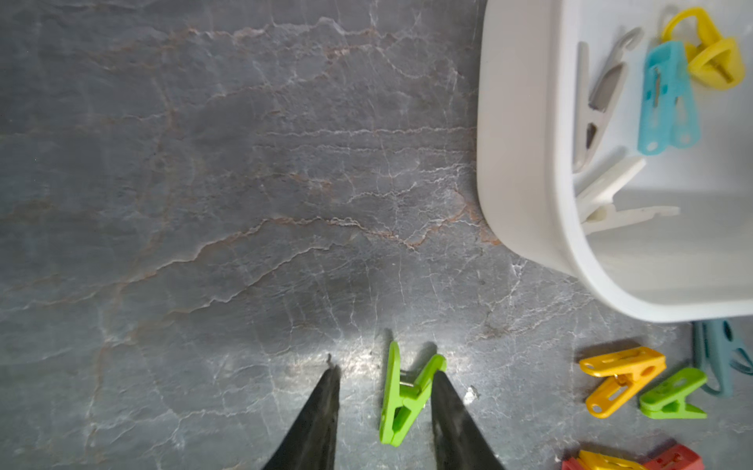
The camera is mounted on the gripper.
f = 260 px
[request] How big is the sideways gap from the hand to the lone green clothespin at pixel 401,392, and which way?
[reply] 0.009 m right or so.
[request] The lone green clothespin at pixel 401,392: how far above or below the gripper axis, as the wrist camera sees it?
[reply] Looks like 0.038 m down.
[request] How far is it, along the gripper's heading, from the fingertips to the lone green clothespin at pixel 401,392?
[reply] 0.021 m along the approach axis.
